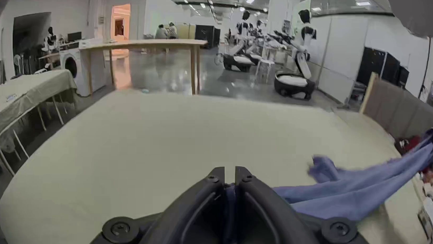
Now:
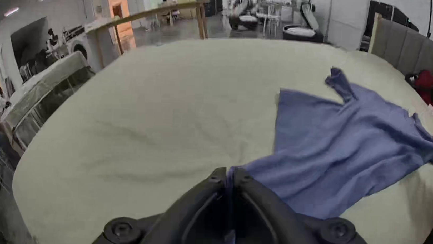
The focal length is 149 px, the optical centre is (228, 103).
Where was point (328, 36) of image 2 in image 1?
[319, 83]
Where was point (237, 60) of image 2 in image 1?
[221, 140]
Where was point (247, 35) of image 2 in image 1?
[239, 77]
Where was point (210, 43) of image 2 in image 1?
[197, 104]
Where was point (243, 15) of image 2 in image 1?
[238, 56]
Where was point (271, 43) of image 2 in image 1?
[261, 110]
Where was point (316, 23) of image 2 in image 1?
[309, 73]
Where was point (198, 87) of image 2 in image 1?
[176, 183]
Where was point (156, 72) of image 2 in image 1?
[135, 143]
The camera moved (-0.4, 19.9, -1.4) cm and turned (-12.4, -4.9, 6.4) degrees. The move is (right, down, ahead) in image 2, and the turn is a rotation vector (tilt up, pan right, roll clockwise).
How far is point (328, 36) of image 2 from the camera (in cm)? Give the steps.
Same point in image 1: (319, 83)
Lens distortion: too large to triangulate
Depth: about 264.2 cm
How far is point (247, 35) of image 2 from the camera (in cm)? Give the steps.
Same point in image 1: (239, 77)
Lens distortion: too large to triangulate
Depth: about 307.9 cm
